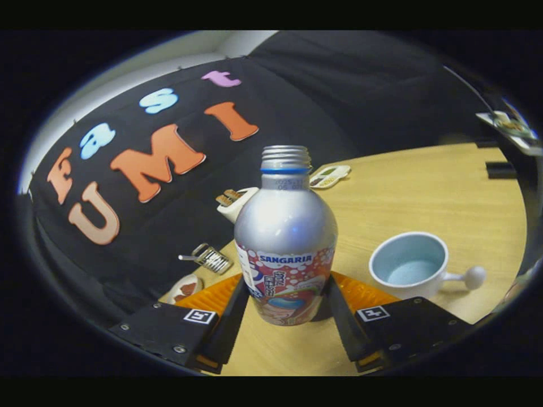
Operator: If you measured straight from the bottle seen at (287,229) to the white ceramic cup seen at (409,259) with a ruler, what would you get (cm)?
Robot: 15.9 centimeters
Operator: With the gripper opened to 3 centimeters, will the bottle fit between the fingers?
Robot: no
